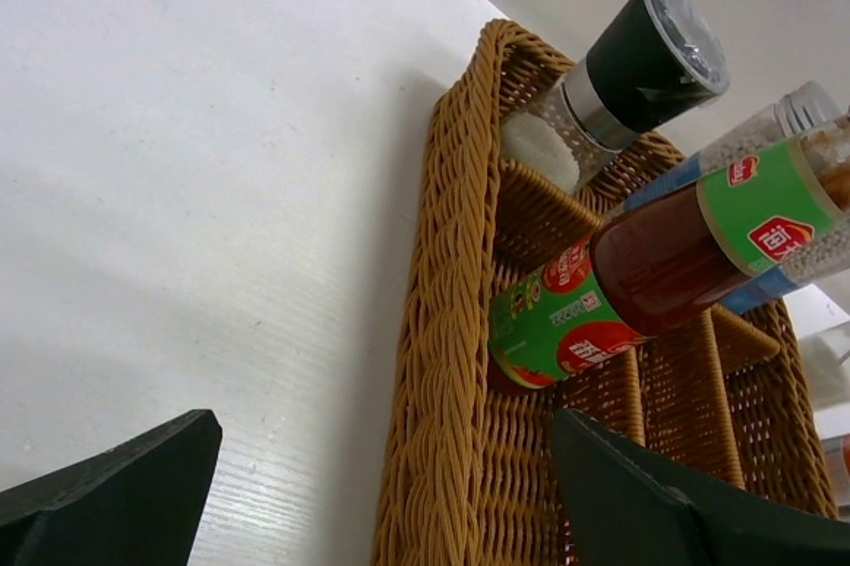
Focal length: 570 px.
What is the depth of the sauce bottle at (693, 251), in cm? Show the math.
Real span ~ 4.3 cm
Edge pixels: (665, 196), (717, 298)
Span in pixels = sqrt((717 - 665)**2 + (298 - 196)**2) = 114 px
Distance from the camera = focal length * real span / span in pixels = 570 * 4.3 / 114 = 21.5 cm
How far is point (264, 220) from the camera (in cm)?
26.1
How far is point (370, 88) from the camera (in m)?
0.338
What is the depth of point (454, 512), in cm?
18.5
